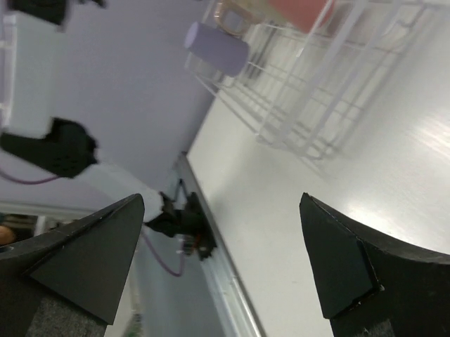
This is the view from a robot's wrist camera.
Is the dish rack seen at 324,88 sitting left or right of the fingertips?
right
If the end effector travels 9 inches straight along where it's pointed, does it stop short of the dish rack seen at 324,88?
yes
